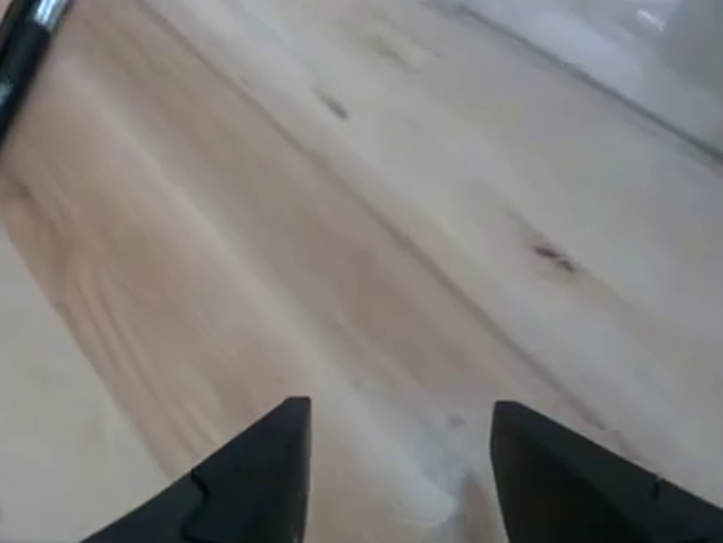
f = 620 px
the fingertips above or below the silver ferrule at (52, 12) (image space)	below
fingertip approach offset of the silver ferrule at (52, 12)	5 inches
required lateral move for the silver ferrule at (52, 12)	left
